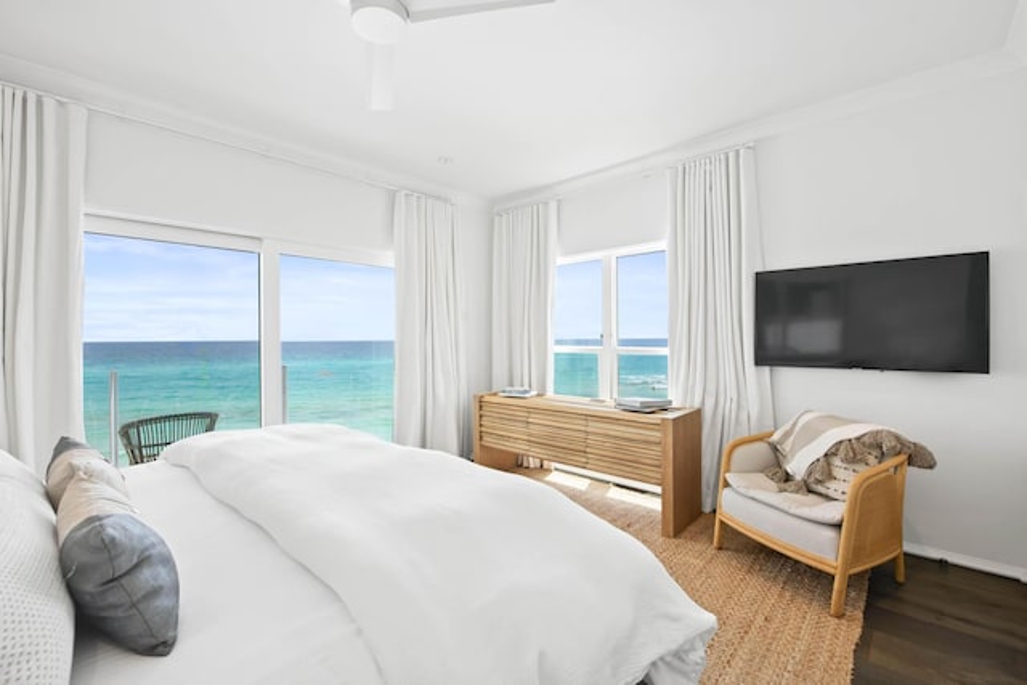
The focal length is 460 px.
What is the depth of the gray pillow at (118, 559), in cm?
88.9
